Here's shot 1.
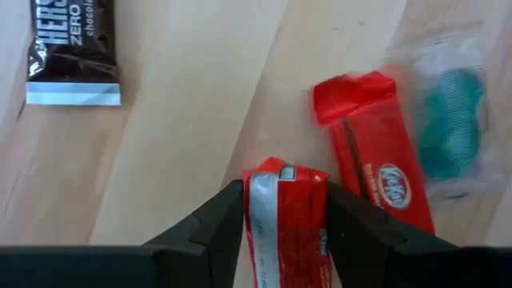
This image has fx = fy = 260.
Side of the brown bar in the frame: left.
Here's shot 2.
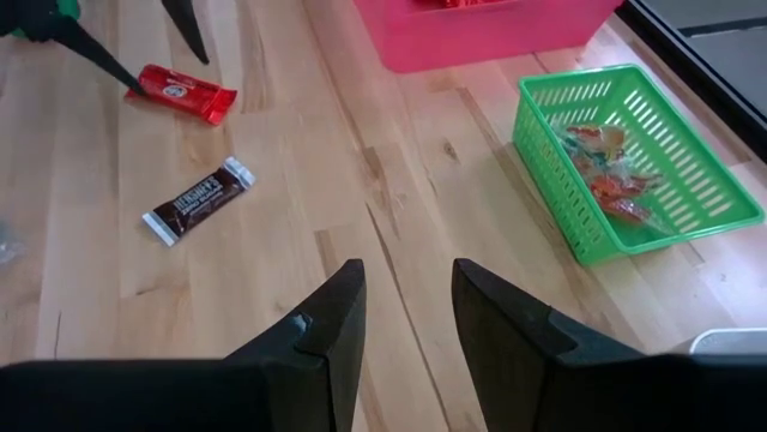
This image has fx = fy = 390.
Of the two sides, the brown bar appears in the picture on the left.
